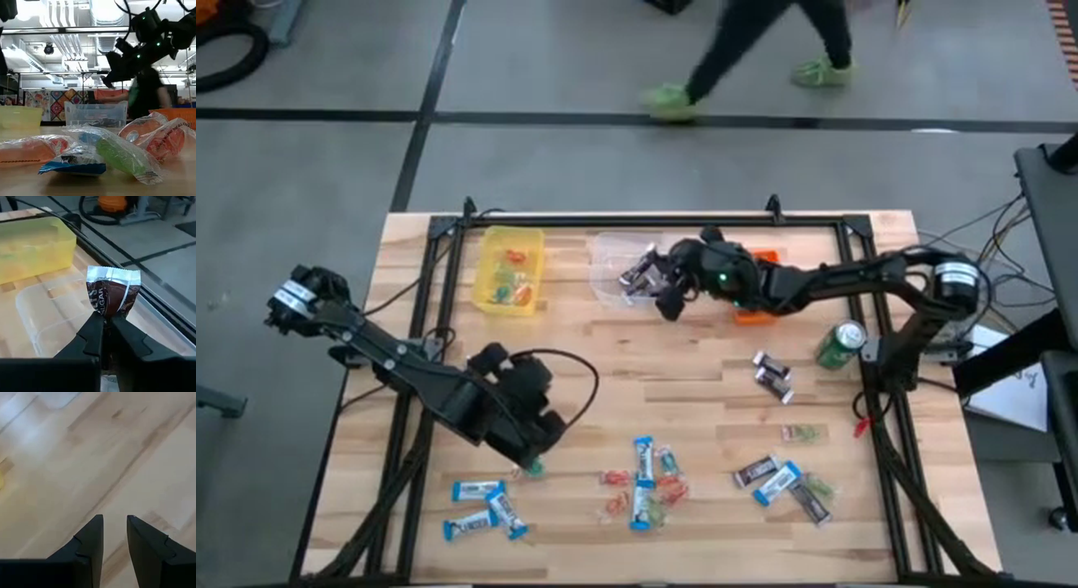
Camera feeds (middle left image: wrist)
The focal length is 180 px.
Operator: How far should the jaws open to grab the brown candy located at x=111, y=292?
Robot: About 28 mm across.
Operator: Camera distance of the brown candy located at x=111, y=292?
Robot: I'd estimate 100 mm.
